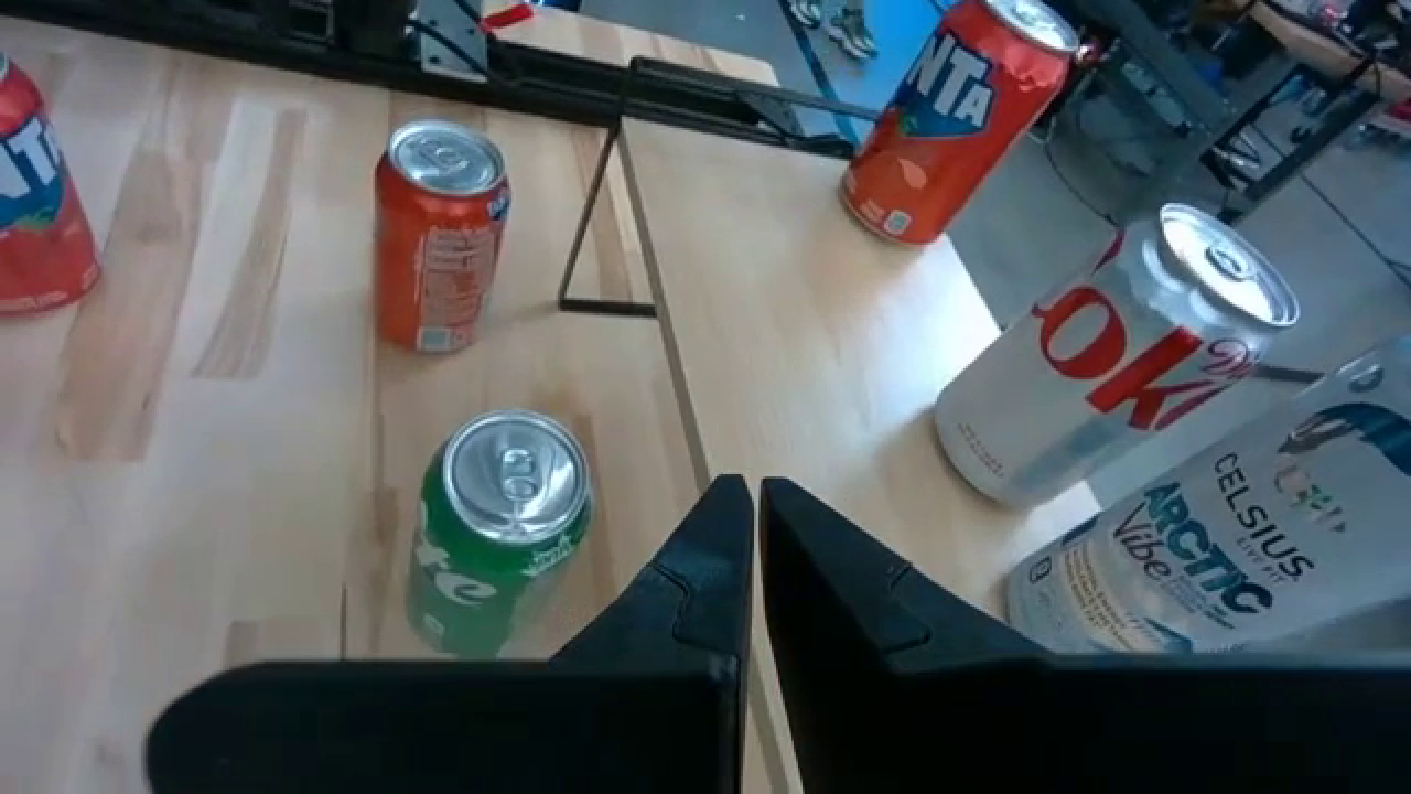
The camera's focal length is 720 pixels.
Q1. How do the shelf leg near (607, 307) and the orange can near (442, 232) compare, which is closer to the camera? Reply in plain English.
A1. I'd say the orange can.

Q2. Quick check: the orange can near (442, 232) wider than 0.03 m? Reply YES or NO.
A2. YES

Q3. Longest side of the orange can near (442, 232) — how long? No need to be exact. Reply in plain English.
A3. 0.13 m or so.

